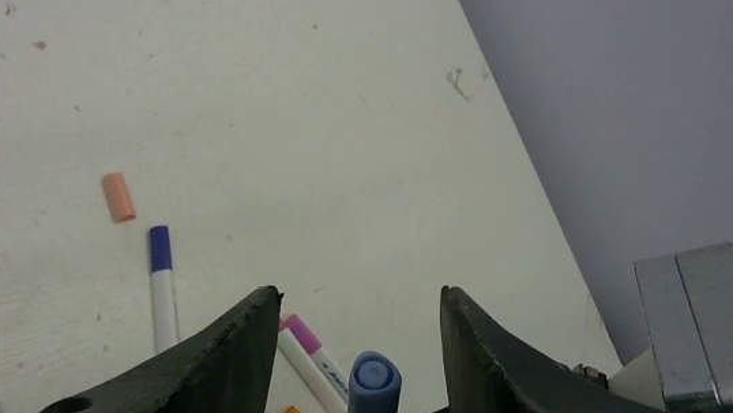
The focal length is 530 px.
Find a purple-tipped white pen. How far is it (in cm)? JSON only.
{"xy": [294, 322], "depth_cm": 39.3}
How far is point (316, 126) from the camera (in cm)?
48.2
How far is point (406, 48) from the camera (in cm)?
61.6
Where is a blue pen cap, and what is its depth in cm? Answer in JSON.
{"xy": [376, 379], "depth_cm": 12.7}
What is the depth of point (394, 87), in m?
0.575
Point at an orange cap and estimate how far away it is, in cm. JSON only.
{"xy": [119, 198], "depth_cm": 33.5}
